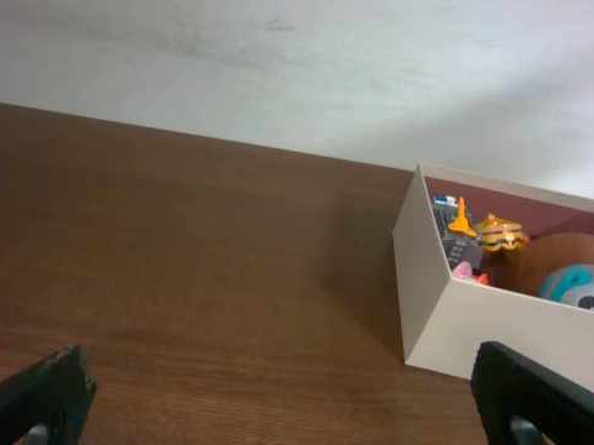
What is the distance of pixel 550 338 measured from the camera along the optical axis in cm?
27.3

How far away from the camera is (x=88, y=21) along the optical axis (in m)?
0.532

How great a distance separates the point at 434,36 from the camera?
1.747 ft

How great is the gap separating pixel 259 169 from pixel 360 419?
36.1 cm

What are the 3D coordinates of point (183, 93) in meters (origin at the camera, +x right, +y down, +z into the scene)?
(-0.166, -0.189, 0.582)

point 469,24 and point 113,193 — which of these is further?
point 469,24

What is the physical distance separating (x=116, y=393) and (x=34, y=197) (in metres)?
0.263

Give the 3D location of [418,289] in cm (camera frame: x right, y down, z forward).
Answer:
(9.8, 5.4, 32.6)

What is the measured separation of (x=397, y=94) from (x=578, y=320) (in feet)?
1.314

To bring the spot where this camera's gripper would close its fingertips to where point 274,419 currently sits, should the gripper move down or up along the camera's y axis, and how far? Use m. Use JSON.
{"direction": "down", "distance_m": 0.094}

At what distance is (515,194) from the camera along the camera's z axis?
0.420m

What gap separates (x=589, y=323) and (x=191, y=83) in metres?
0.534

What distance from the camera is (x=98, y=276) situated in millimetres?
334

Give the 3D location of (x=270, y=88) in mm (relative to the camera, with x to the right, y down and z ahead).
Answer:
(-39, -192, 575)

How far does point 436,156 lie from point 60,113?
1.897 ft

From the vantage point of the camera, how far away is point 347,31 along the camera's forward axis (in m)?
0.532

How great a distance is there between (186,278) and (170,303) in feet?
0.104

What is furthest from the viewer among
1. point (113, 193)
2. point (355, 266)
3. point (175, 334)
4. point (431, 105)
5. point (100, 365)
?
point (431, 105)

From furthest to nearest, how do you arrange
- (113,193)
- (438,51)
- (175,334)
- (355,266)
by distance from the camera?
(438,51) → (113,193) → (355,266) → (175,334)

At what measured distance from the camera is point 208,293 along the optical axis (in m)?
0.341

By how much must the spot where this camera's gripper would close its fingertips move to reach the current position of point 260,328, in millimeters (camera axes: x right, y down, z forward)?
(-26, 50, 224)

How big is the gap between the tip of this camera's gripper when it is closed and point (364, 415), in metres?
0.207

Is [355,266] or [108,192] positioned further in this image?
[108,192]

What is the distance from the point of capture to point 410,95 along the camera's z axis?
0.576m

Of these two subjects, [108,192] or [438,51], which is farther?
[438,51]

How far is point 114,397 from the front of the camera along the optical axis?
0.820 feet

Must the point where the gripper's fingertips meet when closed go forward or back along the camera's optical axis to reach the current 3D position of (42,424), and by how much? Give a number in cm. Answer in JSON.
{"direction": "back", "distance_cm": 1.8}
